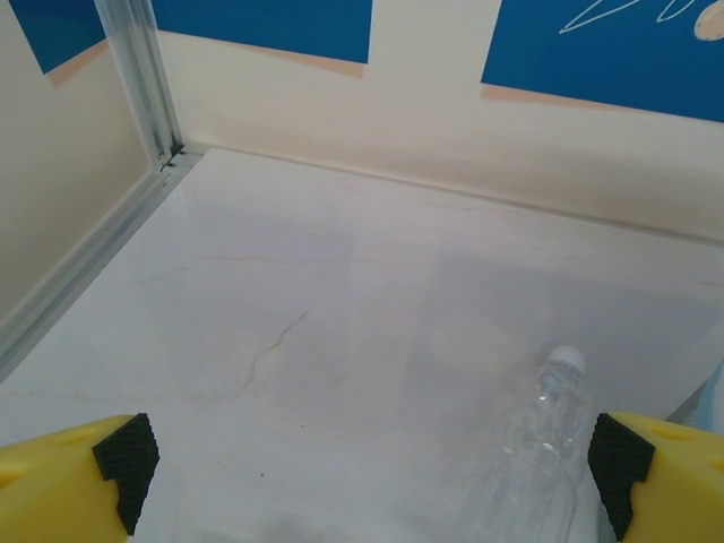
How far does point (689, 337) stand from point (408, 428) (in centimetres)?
29.1

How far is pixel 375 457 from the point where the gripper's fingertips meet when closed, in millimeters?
249

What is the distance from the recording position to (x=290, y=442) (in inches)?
12.77

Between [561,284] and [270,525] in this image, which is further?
[561,284]

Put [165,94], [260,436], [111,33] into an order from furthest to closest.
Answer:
1. [165,94]
2. [111,33]
3. [260,436]

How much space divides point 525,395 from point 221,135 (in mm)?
487

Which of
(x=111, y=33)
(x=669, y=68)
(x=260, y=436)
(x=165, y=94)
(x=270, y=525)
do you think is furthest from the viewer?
(x=165, y=94)

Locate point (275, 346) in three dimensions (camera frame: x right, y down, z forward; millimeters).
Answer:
(-74, 65, 379)

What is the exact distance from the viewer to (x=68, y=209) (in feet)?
1.578

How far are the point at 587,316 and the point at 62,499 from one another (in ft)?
1.460

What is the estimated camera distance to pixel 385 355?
0.382 m

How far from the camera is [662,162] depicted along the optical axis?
488 millimetres

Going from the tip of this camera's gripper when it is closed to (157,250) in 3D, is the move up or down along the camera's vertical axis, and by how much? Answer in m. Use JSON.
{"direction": "up", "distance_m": 0.055}

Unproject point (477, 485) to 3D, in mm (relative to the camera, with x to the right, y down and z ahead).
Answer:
(82, 152, 312)

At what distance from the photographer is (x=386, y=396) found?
35.5 cm

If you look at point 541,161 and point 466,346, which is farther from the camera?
point 541,161

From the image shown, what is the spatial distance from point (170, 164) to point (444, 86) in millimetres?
365

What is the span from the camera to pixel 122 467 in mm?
84

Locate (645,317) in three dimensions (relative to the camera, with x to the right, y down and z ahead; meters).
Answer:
(0.276, 0.045, 0.431)

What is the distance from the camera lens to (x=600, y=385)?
37.5cm

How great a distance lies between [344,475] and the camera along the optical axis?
311 millimetres

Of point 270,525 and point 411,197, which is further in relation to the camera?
point 411,197

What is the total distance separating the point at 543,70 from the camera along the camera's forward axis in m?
0.450

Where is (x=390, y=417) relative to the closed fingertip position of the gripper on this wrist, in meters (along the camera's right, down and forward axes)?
(0.020, 0.079, 0.250)

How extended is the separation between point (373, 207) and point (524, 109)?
7.71 inches

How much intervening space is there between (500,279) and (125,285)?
36.5cm

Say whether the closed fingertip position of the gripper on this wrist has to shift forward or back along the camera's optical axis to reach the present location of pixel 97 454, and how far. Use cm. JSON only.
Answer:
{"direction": "back", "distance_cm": 1.7}
